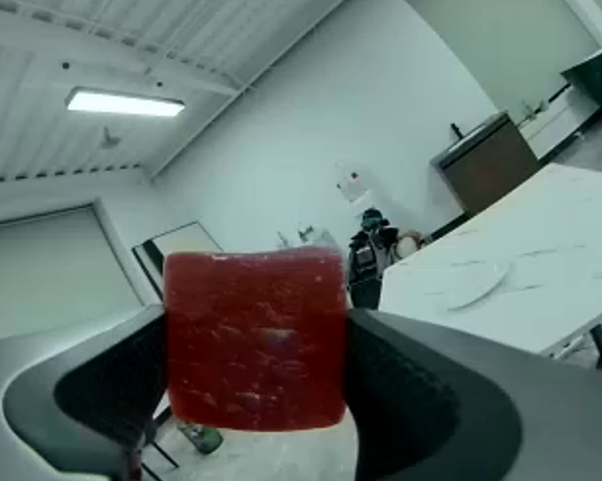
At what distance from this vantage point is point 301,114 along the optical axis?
3.293 meters

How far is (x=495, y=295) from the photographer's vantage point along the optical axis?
0.589 metres

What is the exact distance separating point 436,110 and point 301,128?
1547mm

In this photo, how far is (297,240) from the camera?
148.88 inches

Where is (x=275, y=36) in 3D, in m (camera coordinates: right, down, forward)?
(-0.252, -2.342, 2.879)

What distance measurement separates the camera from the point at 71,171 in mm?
2961

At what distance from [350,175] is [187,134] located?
2312 mm

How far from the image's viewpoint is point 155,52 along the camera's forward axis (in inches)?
80.65

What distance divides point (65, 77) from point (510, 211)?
2.846 metres

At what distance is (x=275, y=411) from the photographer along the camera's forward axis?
115 millimetres

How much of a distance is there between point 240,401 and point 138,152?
14.250 ft

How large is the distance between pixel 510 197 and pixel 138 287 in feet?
12.992

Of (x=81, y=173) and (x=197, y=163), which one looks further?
(x=197, y=163)

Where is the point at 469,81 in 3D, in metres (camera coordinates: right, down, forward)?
(1.830, -1.562, 2.628)

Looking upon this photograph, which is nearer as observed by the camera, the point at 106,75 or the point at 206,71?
the point at 106,75

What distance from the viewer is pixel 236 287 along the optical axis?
0.113 m

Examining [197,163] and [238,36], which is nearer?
[238,36]

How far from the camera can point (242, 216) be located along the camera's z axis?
3947 millimetres

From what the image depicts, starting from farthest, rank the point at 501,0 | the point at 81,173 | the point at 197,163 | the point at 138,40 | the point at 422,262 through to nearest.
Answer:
the point at 197,163 > the point at 81,173 > the point at 501,0 > the point at 138,40 > the point at 422,262

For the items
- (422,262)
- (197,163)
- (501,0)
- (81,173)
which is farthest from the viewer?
(197,163)

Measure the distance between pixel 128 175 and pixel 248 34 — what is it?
8.875 feet

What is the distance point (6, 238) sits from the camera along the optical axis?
7.683ft

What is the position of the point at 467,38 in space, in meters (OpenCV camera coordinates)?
(1.880, -2.044, 2.518)
